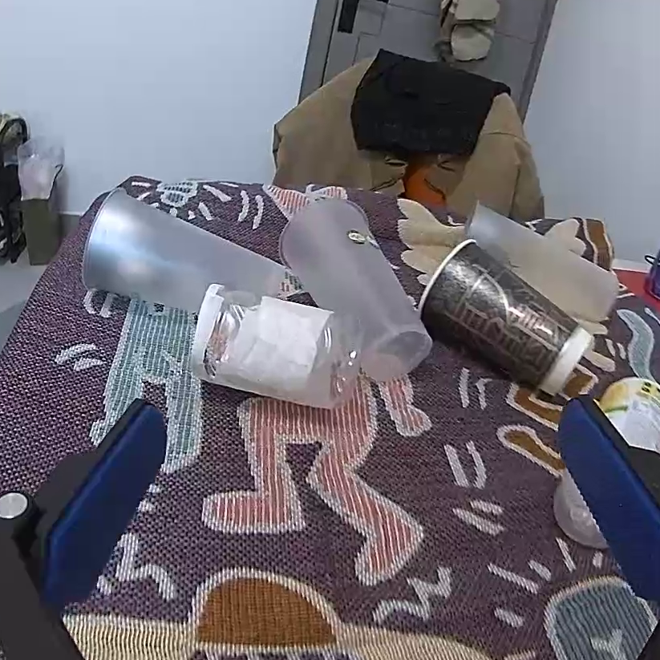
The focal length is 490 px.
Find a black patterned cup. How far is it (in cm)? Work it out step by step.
Position in the image: (478, 304)
Endpoints: (480, 356), (532, 287)
Size in the image = sqrt((532 - 480)^2 + (356 - 287)^2) = 86 px
Actual size: about 7.1 cm
Depth = focal length * actual size / size in the image = 490 * 7.1 / 86 = 40.5 cm
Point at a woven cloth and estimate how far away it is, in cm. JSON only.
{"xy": [349, 597], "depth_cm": 21.3}
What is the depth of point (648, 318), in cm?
53.4
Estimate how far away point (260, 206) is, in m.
0.525
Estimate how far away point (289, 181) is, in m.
1.118
